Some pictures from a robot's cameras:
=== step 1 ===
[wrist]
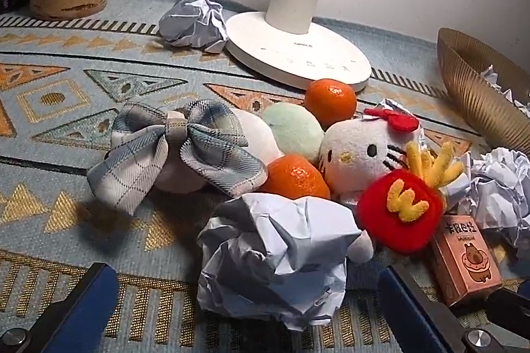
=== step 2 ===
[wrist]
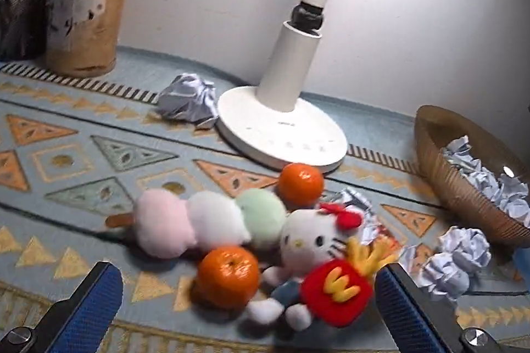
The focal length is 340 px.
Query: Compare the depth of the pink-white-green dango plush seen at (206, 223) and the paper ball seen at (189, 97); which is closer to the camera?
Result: the pink-white-green dango plush
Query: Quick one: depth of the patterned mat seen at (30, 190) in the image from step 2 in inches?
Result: 8.7 inches
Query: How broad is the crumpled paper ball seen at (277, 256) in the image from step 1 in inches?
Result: 2.4 inches
